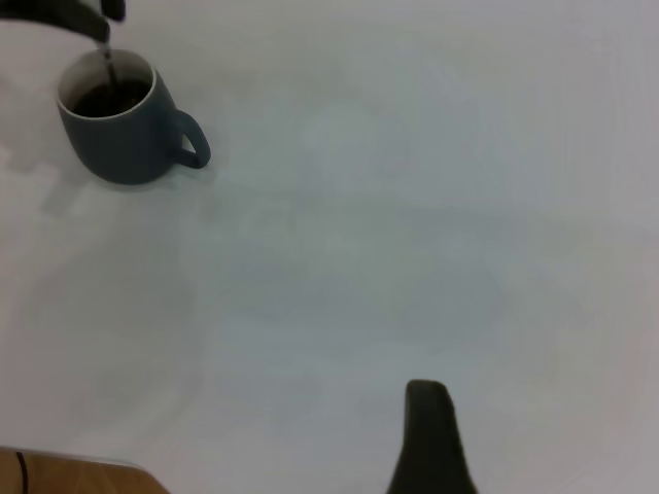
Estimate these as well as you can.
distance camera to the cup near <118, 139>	51.2 cm
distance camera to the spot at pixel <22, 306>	50.5 cm
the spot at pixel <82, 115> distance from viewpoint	53.0 cm
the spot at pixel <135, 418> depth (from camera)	46.1 cm
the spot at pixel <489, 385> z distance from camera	47.5 cm
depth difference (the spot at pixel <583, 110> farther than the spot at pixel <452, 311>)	10.6 cm
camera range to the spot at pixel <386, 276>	52.1 cm
